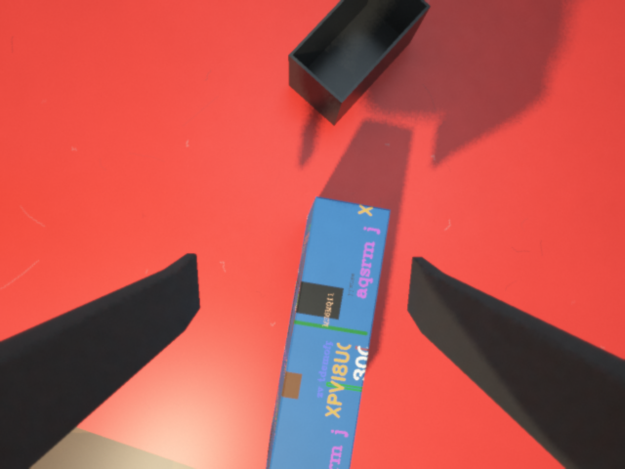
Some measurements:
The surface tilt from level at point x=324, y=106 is 90 deg.
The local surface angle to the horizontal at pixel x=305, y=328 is 0 deg.
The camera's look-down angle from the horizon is 85 deg.
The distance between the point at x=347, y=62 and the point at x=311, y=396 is 0.22 metres.
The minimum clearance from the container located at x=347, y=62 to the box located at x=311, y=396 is 0.07 metres.
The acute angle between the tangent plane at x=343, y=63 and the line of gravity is 90 deg.
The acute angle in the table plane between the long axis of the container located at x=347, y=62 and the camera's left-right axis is 48 deg.
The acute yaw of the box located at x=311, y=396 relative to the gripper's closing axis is 81 deg.
